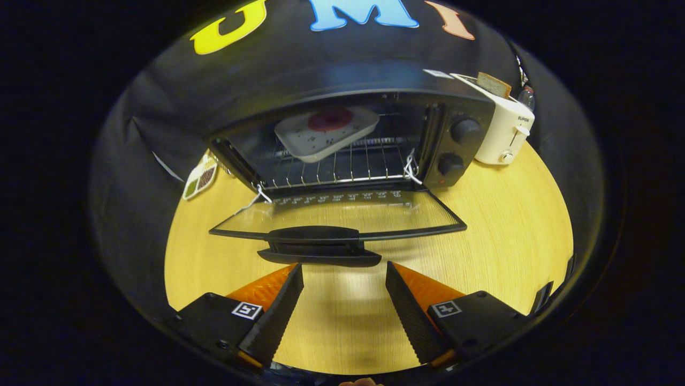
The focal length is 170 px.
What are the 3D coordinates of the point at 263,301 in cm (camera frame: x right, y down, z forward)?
(-4.9, 7.0, 7.2)

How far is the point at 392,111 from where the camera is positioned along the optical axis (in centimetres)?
25.4

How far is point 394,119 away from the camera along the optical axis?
0.843 feet

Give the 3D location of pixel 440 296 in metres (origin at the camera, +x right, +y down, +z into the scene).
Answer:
(0.056, 0.069, 0.075)

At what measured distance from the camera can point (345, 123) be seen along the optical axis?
0.798ft

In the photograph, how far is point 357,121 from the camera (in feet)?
0.79

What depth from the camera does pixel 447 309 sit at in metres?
0.05

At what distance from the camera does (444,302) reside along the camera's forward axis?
60 millimetres

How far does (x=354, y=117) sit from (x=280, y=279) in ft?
0.88

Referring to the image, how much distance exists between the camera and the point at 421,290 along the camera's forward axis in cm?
8.6

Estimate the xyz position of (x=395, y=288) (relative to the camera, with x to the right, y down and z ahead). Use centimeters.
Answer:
(3.6, 7.9, 10.8)

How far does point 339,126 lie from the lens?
0.24 m

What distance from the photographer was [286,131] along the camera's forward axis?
0.825 feet
